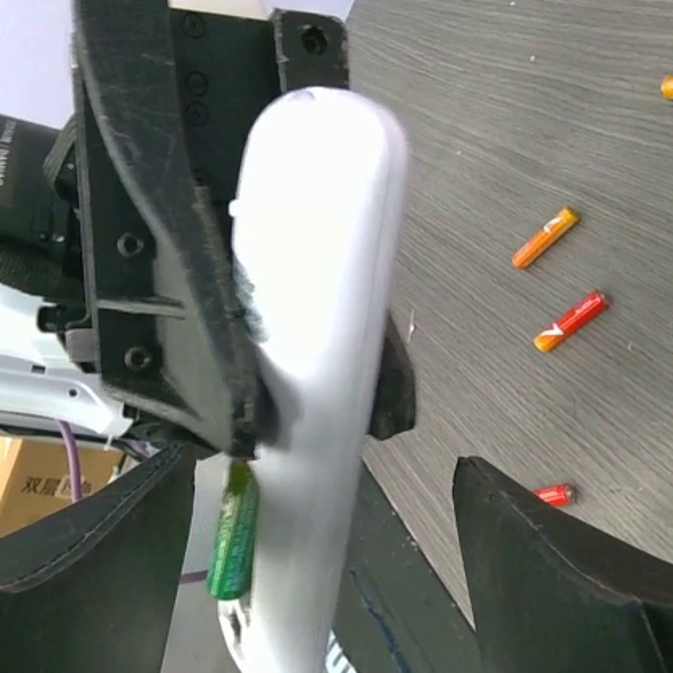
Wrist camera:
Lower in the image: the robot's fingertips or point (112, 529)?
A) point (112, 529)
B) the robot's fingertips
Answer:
A)
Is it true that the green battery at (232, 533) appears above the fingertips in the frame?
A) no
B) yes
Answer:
A)
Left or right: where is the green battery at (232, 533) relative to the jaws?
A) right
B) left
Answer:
B)
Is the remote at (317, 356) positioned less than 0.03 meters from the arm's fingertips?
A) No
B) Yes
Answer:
A)
